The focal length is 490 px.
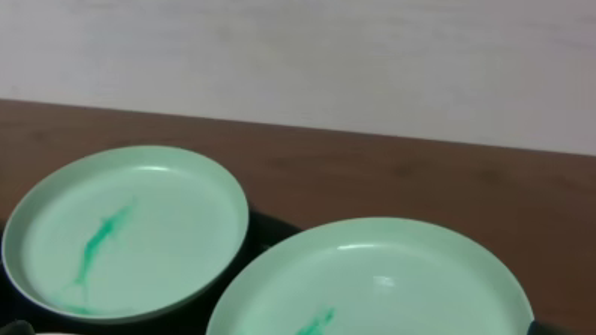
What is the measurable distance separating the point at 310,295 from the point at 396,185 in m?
0.22

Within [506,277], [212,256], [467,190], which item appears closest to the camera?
[506,277]

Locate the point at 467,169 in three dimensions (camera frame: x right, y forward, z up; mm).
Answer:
(179, 528, -2)

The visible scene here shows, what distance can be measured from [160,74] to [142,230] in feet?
1.00

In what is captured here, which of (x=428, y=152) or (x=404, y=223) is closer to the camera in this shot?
(x=404, y=223)

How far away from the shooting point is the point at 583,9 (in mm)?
499

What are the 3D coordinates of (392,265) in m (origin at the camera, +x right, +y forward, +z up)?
(0.061, 0.322, -0.064)

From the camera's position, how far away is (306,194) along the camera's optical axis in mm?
481

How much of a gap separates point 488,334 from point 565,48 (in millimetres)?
371

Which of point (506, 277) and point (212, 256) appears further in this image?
point (212, 256)

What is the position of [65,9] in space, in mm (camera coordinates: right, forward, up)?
(-296, 611, 201)

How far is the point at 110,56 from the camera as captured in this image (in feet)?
2.06

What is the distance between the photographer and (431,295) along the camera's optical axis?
300 mm

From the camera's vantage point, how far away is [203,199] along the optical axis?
40.6 cm

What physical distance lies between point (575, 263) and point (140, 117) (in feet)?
1.70

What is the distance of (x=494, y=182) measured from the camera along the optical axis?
503 mm

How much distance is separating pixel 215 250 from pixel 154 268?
0.05 m

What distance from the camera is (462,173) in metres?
0.52

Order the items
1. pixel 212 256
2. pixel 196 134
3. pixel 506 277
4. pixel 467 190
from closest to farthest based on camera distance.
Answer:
pixel 506 277 → pixel 212 256 → pixel 467 190 → pixel 196 134

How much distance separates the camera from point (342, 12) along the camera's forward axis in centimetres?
54.6

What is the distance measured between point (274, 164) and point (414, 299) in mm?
268

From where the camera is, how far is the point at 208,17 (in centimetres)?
57.9
